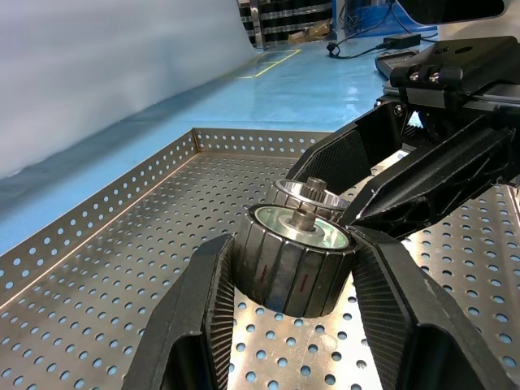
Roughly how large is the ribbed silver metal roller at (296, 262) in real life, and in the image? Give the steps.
Actual span ≈ 3.2 cm
Endpoints: (235, 243), (346, 278)
Apparent span = √((346 - 235)² + (278 - 243)²) = 116 px
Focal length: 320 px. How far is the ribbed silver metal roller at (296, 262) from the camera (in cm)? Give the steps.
Depth = focal length × actual span / apparent span = 320 × 3.2 / 116 = 8.8 cm
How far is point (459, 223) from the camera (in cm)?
27.9
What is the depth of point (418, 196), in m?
0.099
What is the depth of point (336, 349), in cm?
20.3
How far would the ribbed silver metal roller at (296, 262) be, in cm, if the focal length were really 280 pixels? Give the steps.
Depth = focal length × actual span / apparent span = 280 × 3.2 / 116 = 7.7 cm
